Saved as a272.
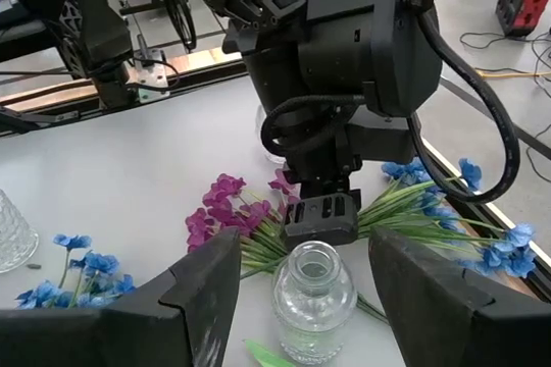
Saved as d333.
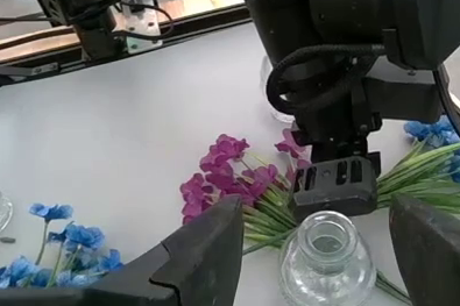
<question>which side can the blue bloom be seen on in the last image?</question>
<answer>left</answer>
